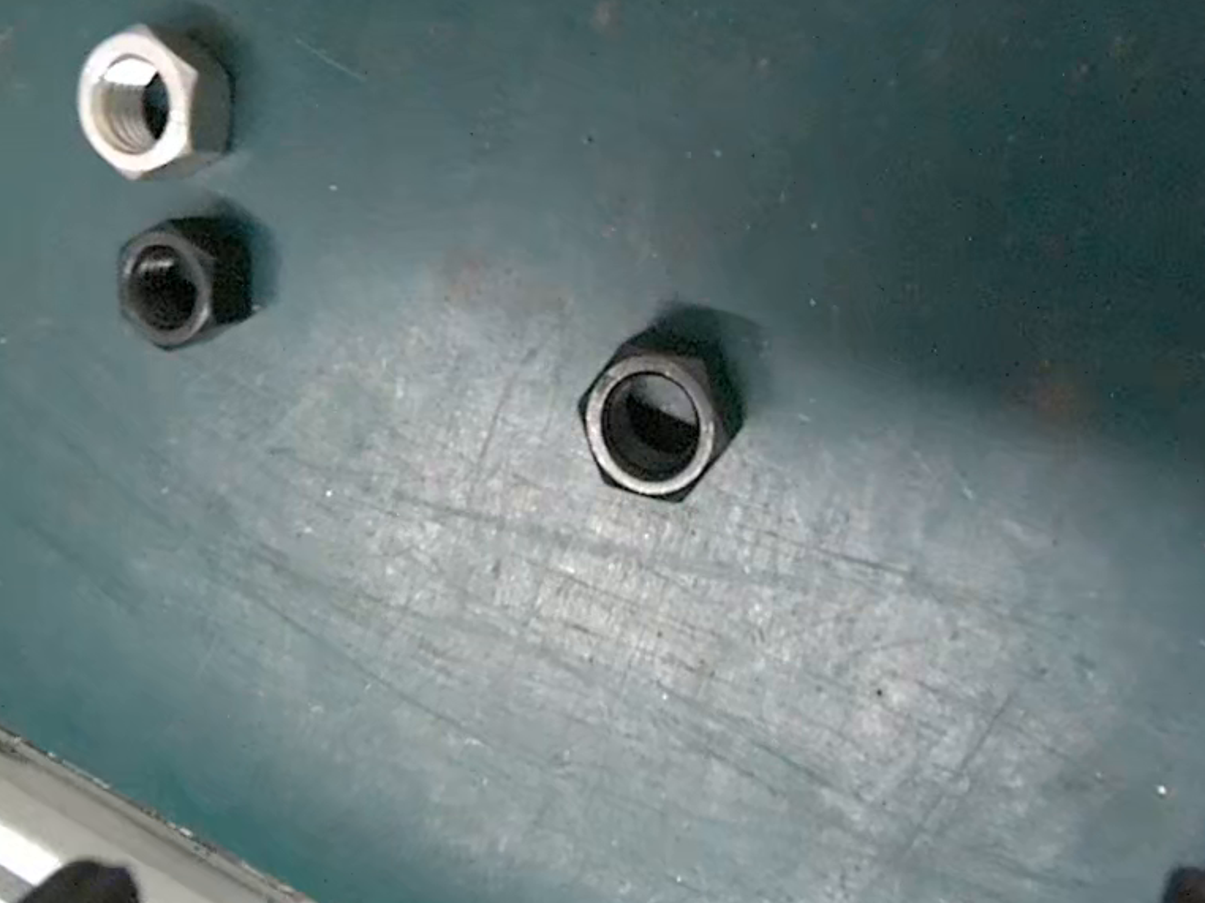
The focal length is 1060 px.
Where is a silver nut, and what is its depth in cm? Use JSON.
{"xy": [147, 81], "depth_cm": 20.1}
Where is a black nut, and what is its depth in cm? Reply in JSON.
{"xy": [190, 258], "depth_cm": 19.4}
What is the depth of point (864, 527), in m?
0.179
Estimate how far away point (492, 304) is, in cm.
19.2
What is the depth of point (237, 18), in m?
0.198
